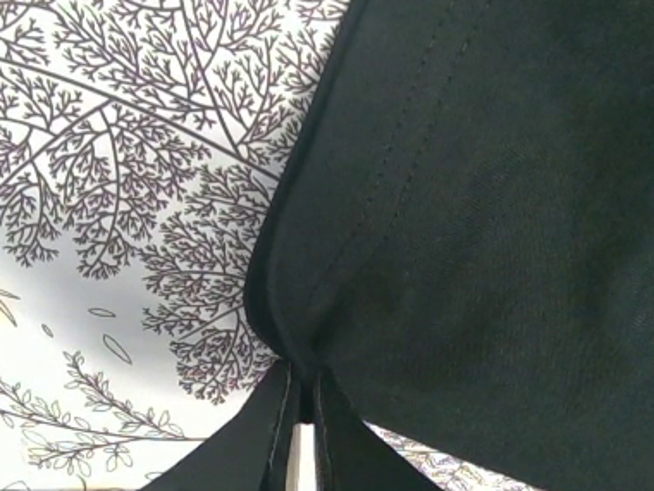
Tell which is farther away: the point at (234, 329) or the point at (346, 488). the point at (234, 329)
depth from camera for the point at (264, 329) 14.9 centimeters
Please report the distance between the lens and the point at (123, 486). 16.9 centimeters
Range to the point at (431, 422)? 15.8 centimeters
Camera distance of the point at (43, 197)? 13.9 centimeters
